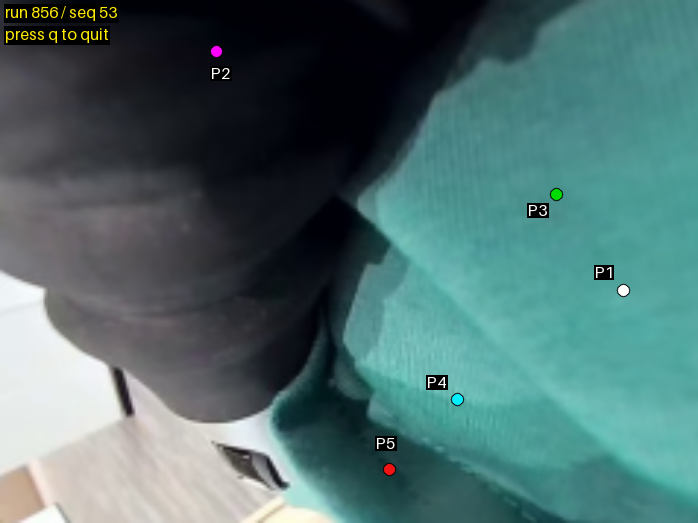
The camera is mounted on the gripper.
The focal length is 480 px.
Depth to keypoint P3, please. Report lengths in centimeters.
Keypoint P3 lies at roughly 6.6 cm from the camera.
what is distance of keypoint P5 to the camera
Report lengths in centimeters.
Keypoint P5 sits 7.8 cm from the camera.
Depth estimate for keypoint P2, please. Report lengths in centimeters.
Along the camera's viewing axis, keypoint P2 is 5.5 cm out.
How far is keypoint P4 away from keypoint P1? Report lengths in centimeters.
The distance separating keypoint P4 and keypoint P1 is roughly 2.8 cm.
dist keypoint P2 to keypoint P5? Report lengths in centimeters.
A string stretched from keypoint P2 to keypoint P5 would measure 6.5 cm.
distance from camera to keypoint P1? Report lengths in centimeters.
Looking through the camera, keypoint P1 is about 6.4 cm away.
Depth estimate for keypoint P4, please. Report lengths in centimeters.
Measured from the camera, keypoint P4 is 7.3 cm away.
